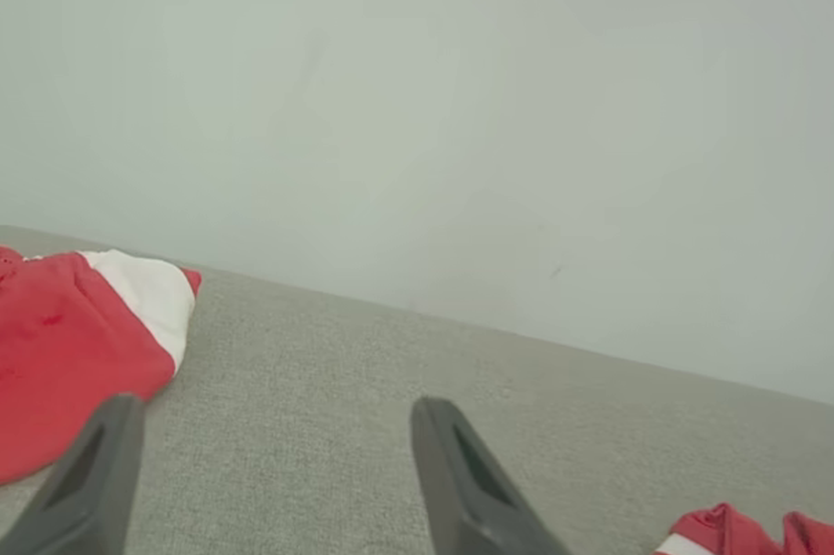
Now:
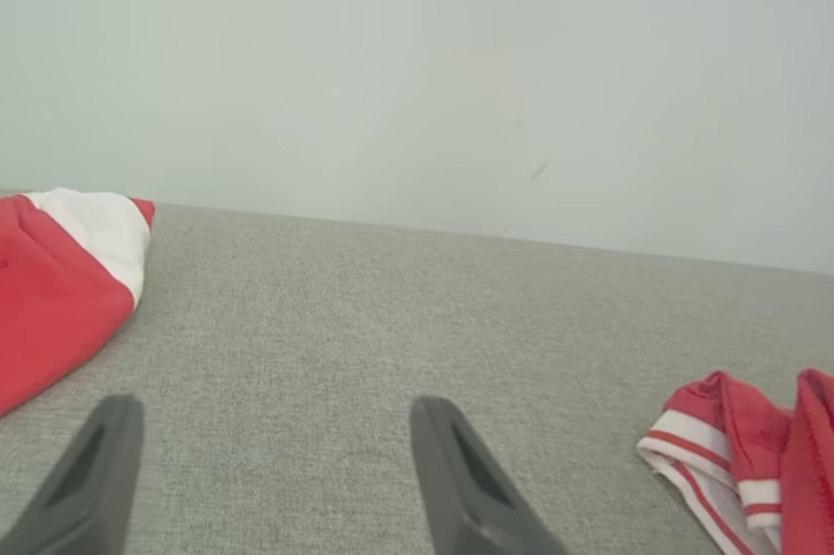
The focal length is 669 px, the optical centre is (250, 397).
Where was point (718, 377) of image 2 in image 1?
[723, 509]
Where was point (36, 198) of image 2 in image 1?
[91, 257]
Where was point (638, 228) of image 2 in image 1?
[648, 337]
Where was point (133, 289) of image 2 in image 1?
[175, 356]
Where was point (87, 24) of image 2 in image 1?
[146, 87]
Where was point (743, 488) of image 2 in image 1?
out of view
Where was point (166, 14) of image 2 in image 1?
[222, 87]
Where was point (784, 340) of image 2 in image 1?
[785, 469]
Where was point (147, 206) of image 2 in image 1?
[194, 276]
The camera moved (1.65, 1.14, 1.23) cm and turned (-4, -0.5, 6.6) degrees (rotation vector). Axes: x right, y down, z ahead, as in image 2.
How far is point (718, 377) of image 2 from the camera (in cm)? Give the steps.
Same point in image 1: (723, 509)
Lens distortion: too large to triangulate
Estimated depth ≈ 23.8 cm
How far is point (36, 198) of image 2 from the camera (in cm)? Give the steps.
Same point in image 1: (91, 257)
Lens distortion: small
Without the rotation = (91, 257) rotated by (4, 0.5, -6.6) degrees = (77, 227)
Disparity in x = 77 - 36 = 41 px
Pixels from centre = 77 - 250 = -173 px
Depth = (focal length · move right - pixels from centre · move ahead) / disparity = (669 · 1.65 - (-173) · 1.23) / 41 = (1103.85 - (-212.79)) / 41 = 1316.64 / 41 = 32.1 cm
